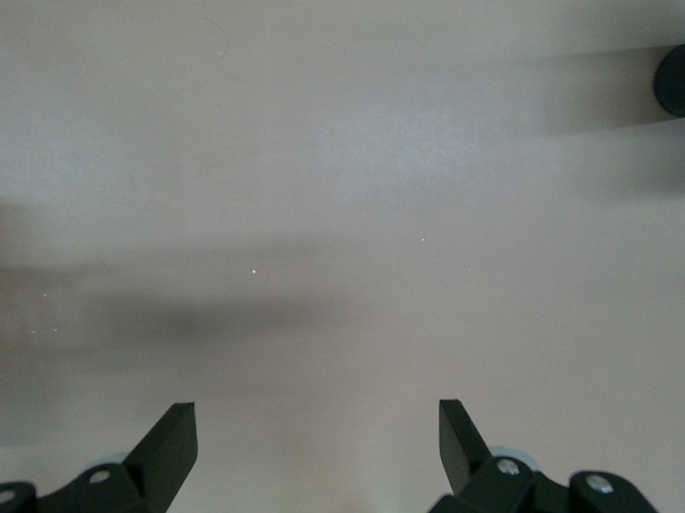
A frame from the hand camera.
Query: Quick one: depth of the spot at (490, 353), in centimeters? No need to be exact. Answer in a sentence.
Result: The spot at (490, 353) lies at roughly 62 centimeters from the camera.
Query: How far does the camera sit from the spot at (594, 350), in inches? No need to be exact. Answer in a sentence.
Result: From the viewpoint of this photo, the spot at (594, 350) is 24 inches away.
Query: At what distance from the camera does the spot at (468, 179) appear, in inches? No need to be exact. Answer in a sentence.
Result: Measured from the camera, the spot at (468, 179) is 23 inches away.
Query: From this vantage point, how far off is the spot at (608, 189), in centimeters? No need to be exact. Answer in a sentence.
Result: The depth of the spot at (608, 189) is 58 centimeters.
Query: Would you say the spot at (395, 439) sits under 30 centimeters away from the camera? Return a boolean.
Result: false
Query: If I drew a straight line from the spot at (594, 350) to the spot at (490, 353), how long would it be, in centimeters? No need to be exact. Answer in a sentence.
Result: From the spot at (594, 350) to the spot at (490, 353) it is 16 centimeters.
